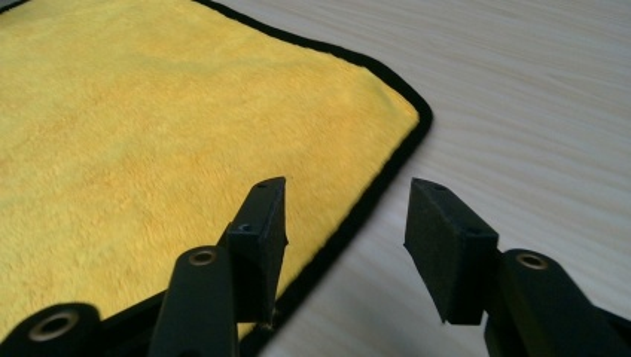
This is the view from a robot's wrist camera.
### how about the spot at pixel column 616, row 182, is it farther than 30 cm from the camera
no

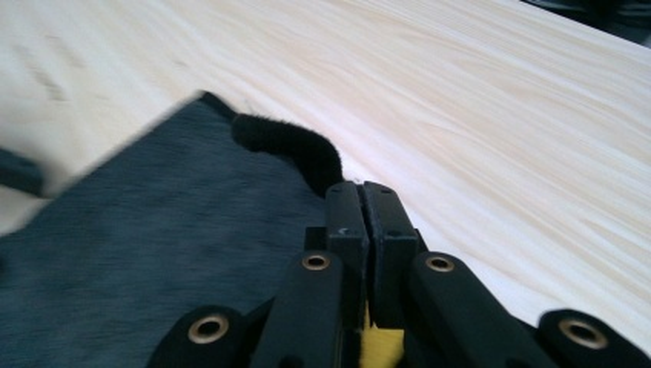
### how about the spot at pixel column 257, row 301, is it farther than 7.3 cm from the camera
yes

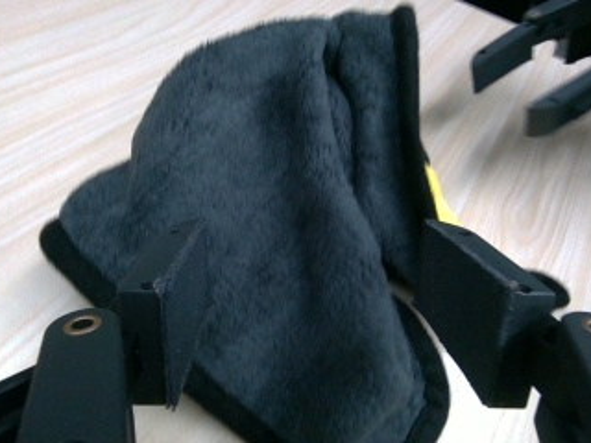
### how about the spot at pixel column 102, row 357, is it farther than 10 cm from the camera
no

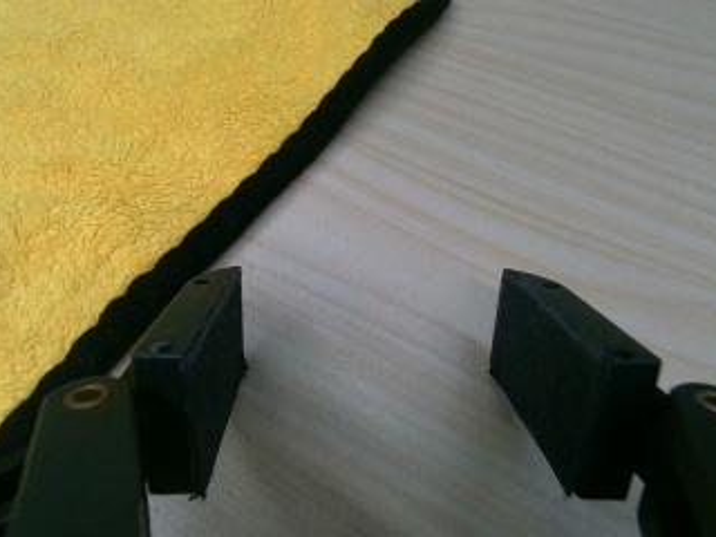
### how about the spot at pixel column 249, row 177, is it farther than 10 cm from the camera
yes

